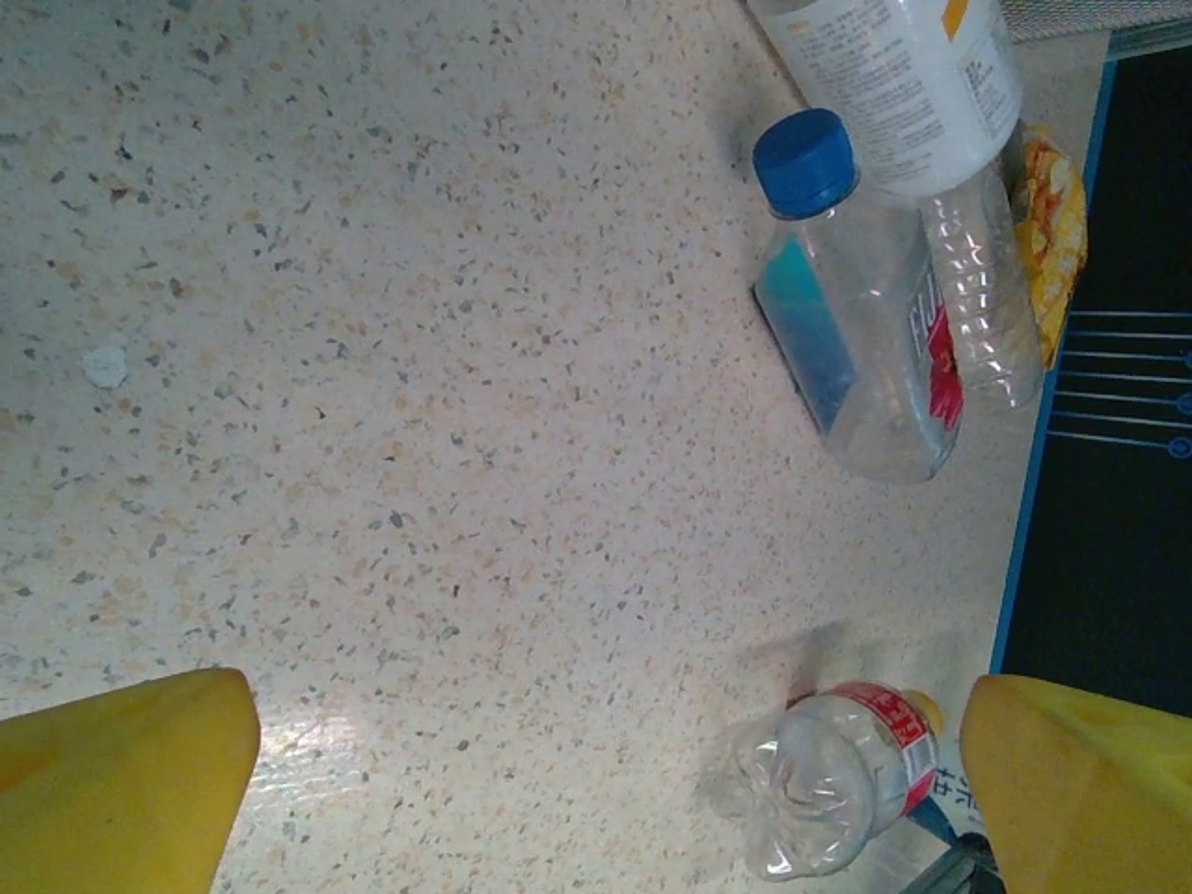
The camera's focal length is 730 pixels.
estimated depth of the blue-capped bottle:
250 millimeters.
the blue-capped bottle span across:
61 millimeters.
